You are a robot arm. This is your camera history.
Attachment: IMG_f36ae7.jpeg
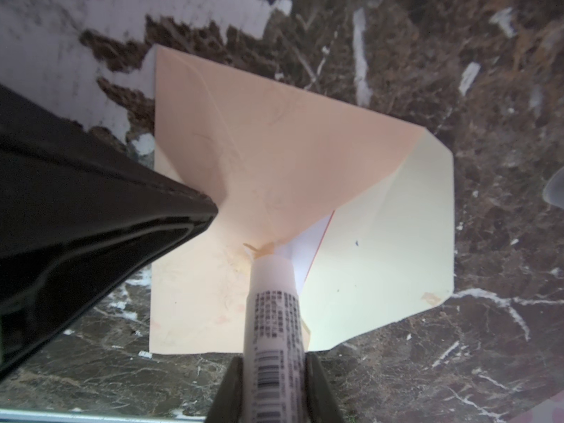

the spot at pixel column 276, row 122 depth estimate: 0.098 m.
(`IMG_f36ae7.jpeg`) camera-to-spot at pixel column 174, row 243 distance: 0.092 m.
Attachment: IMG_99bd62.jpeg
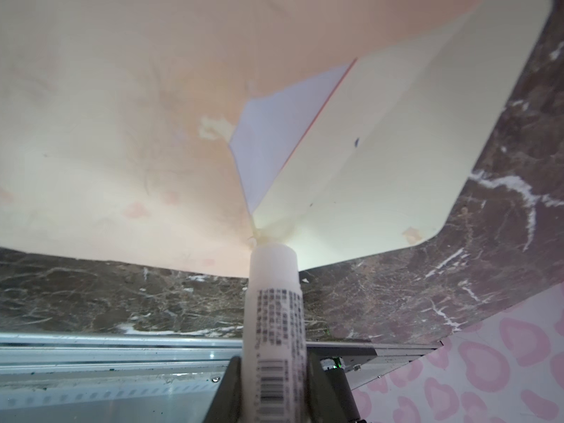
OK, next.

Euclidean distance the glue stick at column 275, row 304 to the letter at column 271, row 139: 0.059 m.
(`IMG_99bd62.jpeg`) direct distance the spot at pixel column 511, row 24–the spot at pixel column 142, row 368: 0.301 m.
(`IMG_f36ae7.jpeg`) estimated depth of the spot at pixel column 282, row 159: 0.105 m.
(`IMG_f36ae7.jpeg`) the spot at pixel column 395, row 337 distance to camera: 0.200 m.
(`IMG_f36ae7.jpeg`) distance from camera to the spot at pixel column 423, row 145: 0.117 m.
